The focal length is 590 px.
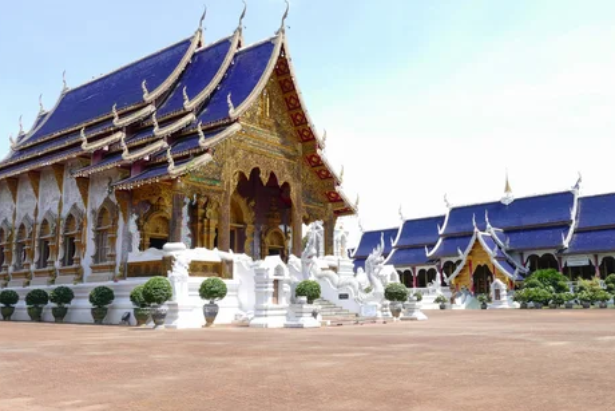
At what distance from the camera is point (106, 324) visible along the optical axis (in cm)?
1816

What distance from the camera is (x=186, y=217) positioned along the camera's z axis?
19.6 m

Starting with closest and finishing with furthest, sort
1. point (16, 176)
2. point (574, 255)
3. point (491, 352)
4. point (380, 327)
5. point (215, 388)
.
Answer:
point (215, 388) → point (491, 352) → point (380, 327) → point (16, 176) → point (574, 255)

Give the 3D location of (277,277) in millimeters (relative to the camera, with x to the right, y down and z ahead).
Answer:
(-797, 1933, 15981)

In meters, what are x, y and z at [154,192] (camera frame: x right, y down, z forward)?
(-4.68, -0.41, 18.47)

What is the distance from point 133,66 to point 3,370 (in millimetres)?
21778

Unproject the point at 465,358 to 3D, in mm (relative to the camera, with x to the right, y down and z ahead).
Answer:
(2115, 2034, 7838)

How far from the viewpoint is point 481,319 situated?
19.3 m

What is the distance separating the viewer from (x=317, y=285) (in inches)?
611

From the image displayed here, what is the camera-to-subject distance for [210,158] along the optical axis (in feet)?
58.8

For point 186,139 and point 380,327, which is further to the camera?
point 186,139

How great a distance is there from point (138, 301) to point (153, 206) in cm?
434

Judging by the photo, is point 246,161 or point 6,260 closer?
point 246,161

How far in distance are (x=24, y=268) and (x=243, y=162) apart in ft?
32.8

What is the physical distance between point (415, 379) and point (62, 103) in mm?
27974

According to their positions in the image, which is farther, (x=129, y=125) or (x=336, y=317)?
(x=129, y=125)

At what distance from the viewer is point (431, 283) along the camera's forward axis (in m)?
40.1

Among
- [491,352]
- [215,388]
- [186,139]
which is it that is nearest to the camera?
[215,388]

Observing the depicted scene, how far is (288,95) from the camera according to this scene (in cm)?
2242

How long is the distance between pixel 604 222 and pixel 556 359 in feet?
108

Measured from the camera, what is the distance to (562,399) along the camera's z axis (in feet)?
15.9

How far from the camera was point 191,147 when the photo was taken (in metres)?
18.5

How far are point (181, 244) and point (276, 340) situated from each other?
23.1 feet
